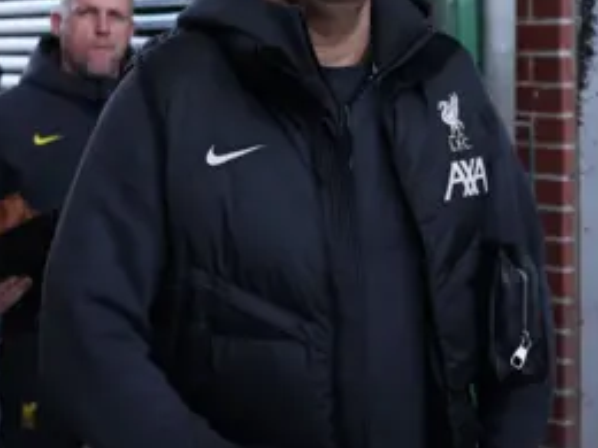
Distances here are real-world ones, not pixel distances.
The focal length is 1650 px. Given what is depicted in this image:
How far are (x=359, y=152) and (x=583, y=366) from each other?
2576 millimetres

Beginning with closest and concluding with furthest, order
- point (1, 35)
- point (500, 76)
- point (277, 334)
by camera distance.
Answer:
point (277, 334) < point (500, 76) < point (1, 35)

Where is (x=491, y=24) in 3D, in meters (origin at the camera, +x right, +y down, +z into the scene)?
(0.59, -0.61, 5.00)

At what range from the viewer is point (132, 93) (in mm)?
2648

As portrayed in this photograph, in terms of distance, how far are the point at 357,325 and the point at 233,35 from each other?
0.50m

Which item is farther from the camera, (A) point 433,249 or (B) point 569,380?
(B) point 569,380

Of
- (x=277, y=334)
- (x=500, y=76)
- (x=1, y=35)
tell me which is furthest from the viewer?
(x=1, y=35)

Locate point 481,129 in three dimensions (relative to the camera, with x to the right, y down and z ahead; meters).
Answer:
(0.31, -0.16, 2.81)

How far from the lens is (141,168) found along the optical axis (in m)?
2.58

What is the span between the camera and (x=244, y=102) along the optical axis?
8.57ft

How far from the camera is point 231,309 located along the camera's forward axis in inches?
101

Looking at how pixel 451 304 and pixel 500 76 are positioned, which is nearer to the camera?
pixel 451 304

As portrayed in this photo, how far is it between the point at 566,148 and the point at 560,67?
247 mm

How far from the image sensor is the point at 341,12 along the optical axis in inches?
105

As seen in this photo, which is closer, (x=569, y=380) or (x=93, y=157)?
(x=93, y=157)

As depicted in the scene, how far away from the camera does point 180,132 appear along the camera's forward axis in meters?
2.58

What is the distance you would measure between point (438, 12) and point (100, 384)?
2853mm

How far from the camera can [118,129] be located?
2623 millimetres

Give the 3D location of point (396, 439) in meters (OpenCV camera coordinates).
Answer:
(0.16, 0.35, 2.65)

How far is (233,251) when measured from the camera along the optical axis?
8.43 ft

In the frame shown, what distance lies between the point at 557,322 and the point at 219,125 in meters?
2.64

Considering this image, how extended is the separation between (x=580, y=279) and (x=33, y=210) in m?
1.66

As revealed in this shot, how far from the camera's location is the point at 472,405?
2780 mm
